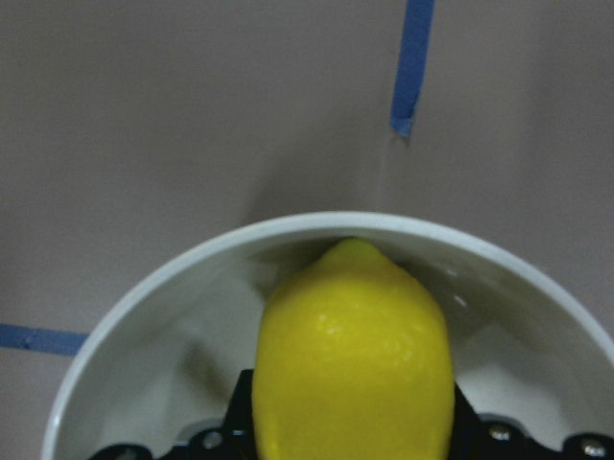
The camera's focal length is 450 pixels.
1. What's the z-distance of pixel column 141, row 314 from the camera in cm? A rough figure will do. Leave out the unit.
11
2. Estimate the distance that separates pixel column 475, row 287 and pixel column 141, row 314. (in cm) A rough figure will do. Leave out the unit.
10
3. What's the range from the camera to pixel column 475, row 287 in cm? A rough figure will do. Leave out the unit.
15
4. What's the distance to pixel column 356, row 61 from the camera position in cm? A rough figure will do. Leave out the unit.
16
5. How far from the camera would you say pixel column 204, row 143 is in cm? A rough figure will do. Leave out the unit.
17
